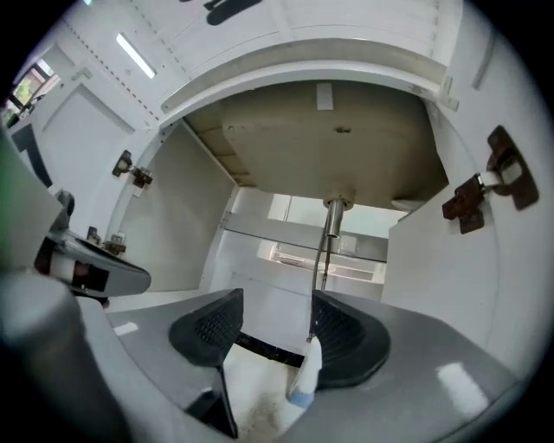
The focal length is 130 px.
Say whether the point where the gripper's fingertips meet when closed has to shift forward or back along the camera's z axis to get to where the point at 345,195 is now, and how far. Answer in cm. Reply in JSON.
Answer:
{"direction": "forward", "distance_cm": 16.3}

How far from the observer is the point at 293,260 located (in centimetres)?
48.6

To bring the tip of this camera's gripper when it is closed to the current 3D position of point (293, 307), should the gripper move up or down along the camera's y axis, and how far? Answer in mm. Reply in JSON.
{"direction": "down", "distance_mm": 254}

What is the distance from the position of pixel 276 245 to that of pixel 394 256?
1.261 feet

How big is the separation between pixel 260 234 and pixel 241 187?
0.958ft

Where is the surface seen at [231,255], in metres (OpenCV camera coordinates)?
(-0.201, 0.143, 0.554)

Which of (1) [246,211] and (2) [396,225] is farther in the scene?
(1) [246,211]

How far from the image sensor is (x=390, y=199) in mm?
262

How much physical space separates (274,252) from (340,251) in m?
0.247

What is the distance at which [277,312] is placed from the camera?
0.432m

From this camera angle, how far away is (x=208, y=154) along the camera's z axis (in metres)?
0.419

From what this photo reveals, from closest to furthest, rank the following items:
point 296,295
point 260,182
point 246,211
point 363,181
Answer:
point 363,181, point 260,182, point 296,295, point 246,211

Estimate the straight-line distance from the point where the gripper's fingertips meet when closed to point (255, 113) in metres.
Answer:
0.257

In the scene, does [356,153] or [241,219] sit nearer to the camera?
[356,153]

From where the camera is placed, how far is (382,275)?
382 mm

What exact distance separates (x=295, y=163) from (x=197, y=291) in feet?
1.891

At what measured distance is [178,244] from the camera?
0.375 meters

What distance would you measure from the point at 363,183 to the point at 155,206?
0.530 m

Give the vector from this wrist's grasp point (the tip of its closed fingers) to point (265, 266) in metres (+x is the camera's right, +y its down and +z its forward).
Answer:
(-0.039, 0.116, 0.396)

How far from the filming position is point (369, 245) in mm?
392

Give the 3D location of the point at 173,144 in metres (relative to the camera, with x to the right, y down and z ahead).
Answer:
(-0.300, -0.229, 0.288)

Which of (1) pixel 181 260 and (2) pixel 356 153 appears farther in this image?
(1) pixel 181 260

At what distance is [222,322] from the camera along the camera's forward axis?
0.232 ft

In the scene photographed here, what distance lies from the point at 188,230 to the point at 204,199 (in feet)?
0.429

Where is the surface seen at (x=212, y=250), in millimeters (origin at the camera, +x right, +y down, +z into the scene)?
(-282, 119, 533)

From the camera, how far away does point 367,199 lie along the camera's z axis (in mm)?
293

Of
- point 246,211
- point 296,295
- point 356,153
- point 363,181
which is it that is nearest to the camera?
point 356,153
